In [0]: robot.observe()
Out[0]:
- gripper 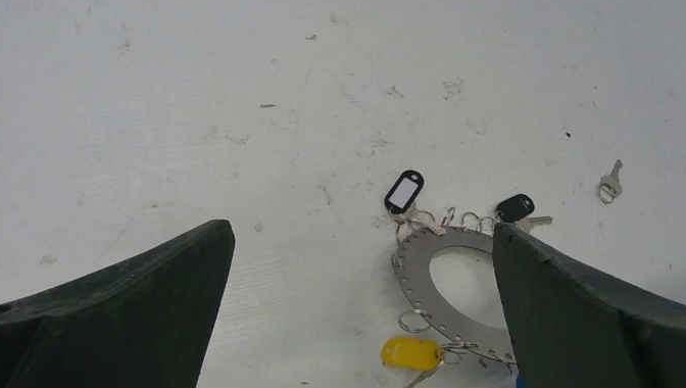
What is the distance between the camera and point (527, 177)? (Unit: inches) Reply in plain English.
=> 17.0 inches.
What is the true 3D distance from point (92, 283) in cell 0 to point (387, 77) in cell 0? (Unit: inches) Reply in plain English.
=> That's roughly 14.9 inches.
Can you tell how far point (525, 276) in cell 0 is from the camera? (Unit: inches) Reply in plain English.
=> Depth: 4.4 inches.
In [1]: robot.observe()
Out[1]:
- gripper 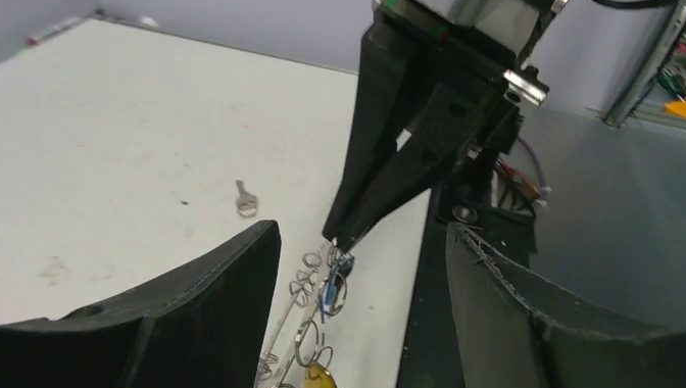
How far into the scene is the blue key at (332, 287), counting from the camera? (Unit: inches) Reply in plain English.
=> Around 8.9 inches.
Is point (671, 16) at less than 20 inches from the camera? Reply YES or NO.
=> NO
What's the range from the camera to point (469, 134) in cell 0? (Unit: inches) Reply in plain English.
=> About 17.1 inches.
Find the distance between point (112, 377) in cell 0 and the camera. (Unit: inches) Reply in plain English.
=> I'd say 3.5 inches.
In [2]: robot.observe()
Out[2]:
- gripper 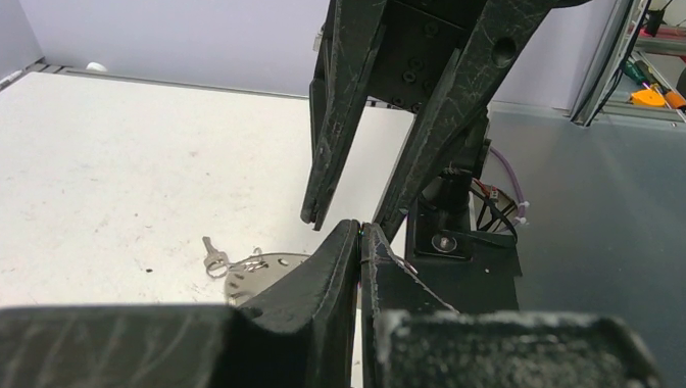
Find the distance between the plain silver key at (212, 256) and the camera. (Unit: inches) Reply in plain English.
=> The depth is 20.6 inches.
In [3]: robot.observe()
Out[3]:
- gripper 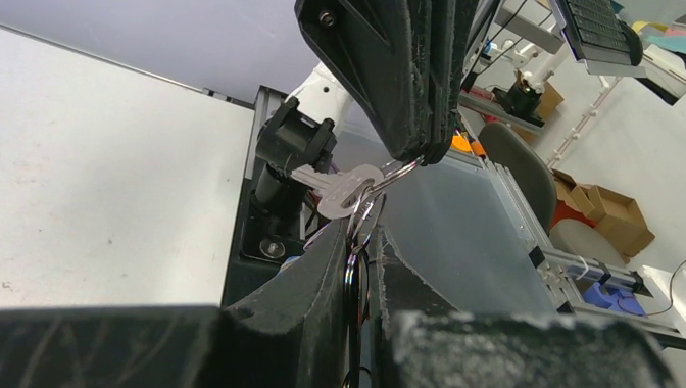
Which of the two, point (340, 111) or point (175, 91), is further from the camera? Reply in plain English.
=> Point (175, 91), I'd say.
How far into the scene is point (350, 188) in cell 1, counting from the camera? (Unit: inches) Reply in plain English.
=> Point (350, 188) in cell 1 sits about 8.7 inches away.
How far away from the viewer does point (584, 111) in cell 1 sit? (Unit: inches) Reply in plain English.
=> About 30.8 inches from the camera.
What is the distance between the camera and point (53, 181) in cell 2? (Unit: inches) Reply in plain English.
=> Its depth is about 24.4 inches.
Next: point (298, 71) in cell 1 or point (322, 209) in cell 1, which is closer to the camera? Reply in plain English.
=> point (322, 209) in cell 1
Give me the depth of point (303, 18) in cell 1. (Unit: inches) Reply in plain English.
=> It's 33.0 inches away.
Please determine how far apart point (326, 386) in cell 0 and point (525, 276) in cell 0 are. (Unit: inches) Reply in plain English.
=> Just about 9.5 inches.
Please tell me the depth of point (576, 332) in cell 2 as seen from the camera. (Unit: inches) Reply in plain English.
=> The depth is 1.3 inches.
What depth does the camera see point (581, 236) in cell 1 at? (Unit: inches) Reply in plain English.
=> It's 21.5 inches away.
